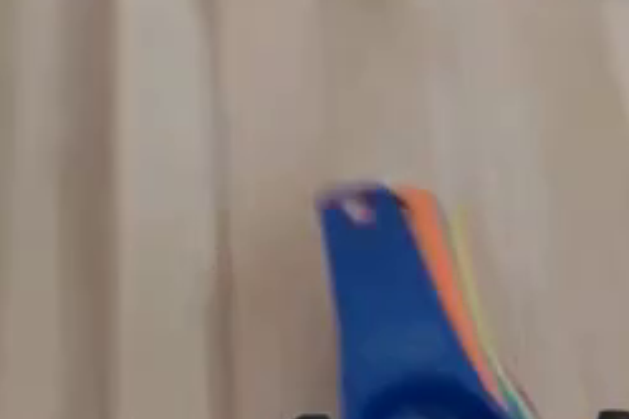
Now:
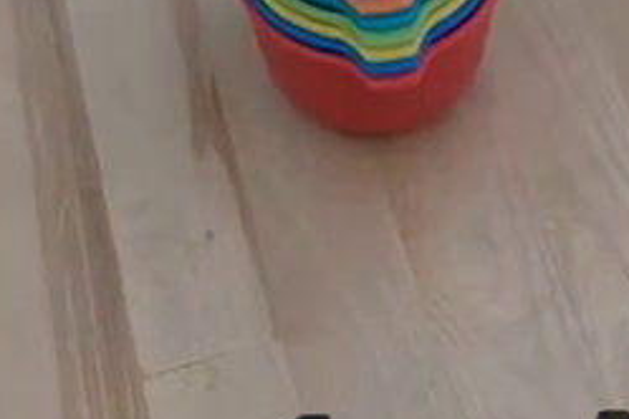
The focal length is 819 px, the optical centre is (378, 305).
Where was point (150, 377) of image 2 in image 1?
out of view
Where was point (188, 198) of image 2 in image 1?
out of view
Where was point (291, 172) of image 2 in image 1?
out of view
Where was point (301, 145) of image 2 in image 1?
out of view
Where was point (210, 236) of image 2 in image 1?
out of view
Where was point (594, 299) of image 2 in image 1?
out of view
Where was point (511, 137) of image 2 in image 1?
out of view
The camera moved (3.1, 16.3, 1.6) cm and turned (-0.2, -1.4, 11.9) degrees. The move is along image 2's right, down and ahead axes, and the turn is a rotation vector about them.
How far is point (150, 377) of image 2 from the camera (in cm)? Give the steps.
In image 1: out of view, so can't triangulate
Depth by eye ≈ 26.2 cm
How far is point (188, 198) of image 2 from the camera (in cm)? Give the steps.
In image 1: out of view, so can't triangulate
Depth by eye ≈ 28.2 cm
